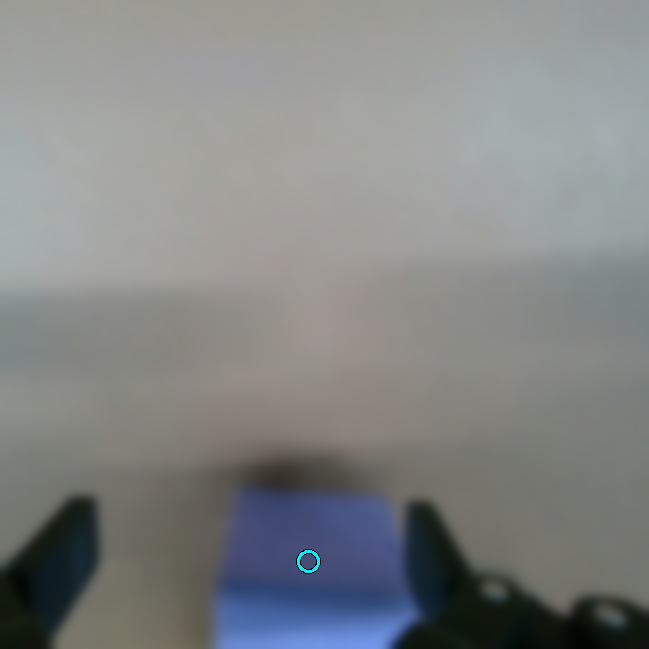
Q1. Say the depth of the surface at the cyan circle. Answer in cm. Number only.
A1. 16.0

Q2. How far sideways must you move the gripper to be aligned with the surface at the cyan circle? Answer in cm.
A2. 1.7 right

